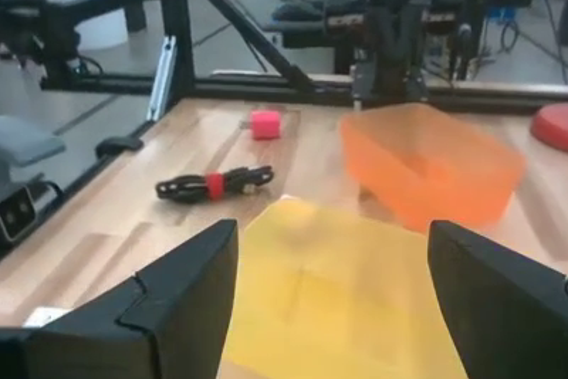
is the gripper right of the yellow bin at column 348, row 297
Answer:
nope
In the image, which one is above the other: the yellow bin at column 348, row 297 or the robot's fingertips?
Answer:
The robot's fingertips appear above the yellow bin at column 348, row 297 in the image.
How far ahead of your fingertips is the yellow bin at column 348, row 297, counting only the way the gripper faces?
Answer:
Along where the gripper points, the separation between its tips and the yellow bin at column 348, row 297 is 219 mm.
